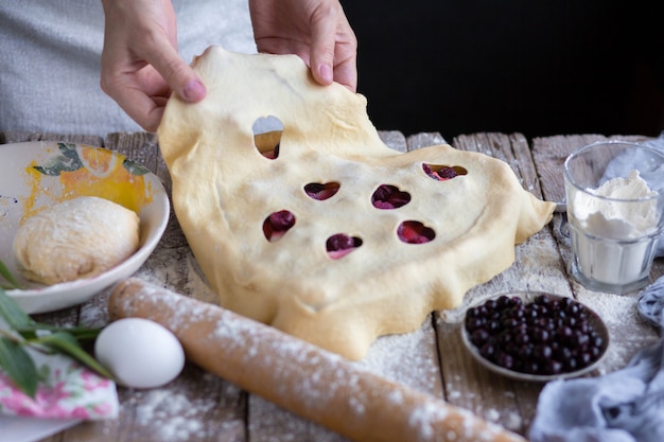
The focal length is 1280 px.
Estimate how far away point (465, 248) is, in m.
0.877
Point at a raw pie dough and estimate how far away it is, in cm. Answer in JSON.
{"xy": [352, 164], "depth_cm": 97.1}
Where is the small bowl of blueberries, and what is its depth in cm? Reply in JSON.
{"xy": [535, 336], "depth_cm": 81.8}
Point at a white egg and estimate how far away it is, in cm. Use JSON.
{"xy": [139, 353], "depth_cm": 79.8}
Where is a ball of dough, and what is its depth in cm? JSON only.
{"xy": [75, 240], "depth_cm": 87.4}
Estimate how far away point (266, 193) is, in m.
0.930
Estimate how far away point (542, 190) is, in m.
1.055
